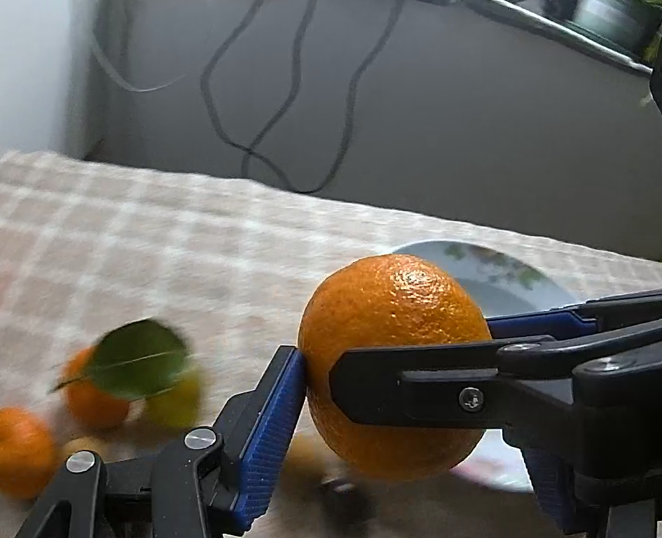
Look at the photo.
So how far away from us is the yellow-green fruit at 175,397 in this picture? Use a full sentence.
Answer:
The distance between the lens and the yellow-green fruit at 175,397 is 17.9 cm.
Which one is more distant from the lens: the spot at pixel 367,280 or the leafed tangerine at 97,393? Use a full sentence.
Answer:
Out of the spot at pixel 367,280 and the leafed tangerine at 97,393, the one further from the camera is the leafed tangerine at 97,393.
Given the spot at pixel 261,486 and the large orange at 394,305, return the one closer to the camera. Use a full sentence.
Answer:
Of the large orange at 394,305 and the spot at pixel 261,486, the one nearer the lens is the spot at pixel 261,486.
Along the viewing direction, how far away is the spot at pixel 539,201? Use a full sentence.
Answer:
In camera coordinates, the spot at pixel 539,201 has a depth of 69.1 cm.
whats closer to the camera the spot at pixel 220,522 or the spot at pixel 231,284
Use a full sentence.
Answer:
Measured from the camera, the closer of the spot at pixel 220,522 and the spot at pixel 231,284 is the spot at pixel 220,522.
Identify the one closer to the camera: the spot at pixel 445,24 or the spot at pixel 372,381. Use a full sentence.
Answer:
Measured from the camera, the closer of the spot at pixel 445,24 and the spot at pixel 372,381 is the spot at pixel 372,381.
